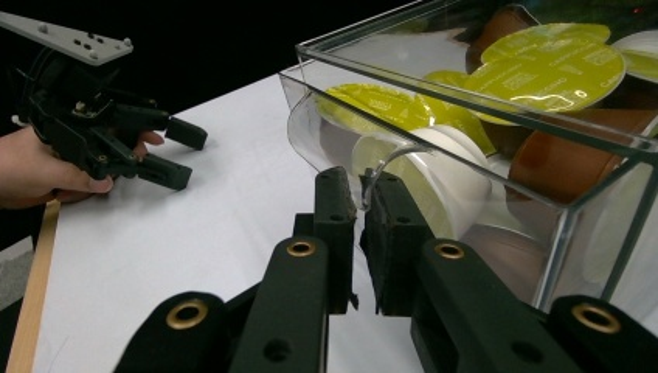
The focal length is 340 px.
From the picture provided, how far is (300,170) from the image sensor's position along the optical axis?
290 mm

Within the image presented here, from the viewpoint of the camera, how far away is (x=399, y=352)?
0.153m

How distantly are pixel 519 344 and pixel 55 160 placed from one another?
1.168 ft

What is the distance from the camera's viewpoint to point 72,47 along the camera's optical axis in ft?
0.809

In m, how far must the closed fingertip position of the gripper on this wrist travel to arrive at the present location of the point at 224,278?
0.133

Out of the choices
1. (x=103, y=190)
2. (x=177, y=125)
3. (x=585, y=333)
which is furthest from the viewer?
(x=177, y=125)

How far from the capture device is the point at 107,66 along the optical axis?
0.275m

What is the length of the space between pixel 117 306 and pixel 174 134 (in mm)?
188

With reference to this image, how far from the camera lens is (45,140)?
26.7 cm

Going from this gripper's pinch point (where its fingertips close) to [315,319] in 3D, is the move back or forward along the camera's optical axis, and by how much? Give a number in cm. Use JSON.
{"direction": "back", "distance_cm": 6.1}

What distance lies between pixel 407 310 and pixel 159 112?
338 mm

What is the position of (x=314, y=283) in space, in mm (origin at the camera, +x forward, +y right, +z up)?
(61, -3, -17)

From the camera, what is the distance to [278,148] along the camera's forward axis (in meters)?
0.329

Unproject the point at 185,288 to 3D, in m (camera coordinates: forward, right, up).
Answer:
(0.212, -0.090, -0.064)

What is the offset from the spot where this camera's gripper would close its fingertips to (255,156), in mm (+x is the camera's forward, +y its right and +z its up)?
(215, -79, 36)

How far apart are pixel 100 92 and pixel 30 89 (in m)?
0.046

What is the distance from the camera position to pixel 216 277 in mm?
213

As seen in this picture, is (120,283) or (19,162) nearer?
(120,283)

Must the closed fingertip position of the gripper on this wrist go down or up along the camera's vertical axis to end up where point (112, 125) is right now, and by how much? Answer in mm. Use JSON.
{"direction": "up", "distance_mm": 62}

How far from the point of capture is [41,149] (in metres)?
0.285

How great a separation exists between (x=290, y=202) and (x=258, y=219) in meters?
0.027

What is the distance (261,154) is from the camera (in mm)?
326

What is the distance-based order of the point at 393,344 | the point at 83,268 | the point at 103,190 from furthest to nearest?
the point at 103,190
the point at 83,268
the point at 393,344

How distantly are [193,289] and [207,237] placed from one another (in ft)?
0.151

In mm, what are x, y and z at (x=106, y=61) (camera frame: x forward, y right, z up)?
(261, -173, 97)
